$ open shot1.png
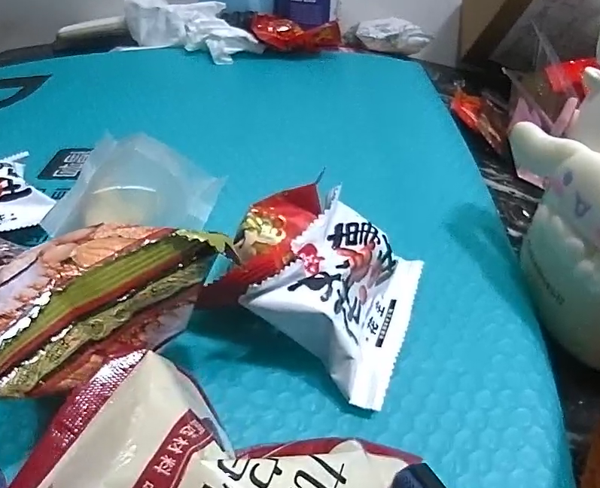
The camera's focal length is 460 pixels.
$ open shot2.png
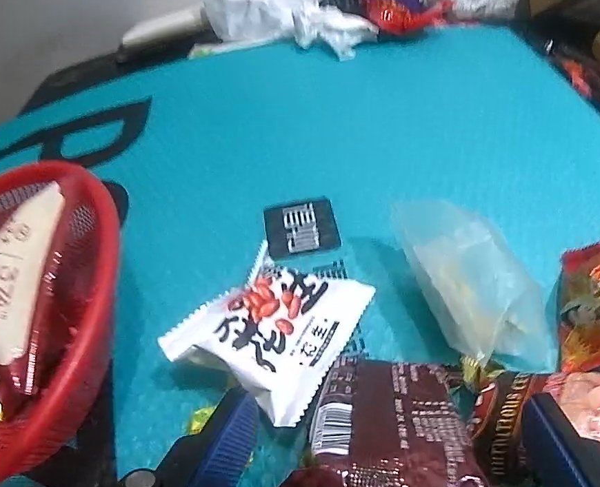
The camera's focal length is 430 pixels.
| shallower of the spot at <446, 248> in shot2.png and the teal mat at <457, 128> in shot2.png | spot at <446, 248> in shot2.png |
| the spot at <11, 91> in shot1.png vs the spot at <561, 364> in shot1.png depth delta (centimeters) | 18.8 |
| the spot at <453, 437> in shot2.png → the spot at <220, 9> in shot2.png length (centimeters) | 41.4 |
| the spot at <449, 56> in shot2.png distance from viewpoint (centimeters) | 34.2 |
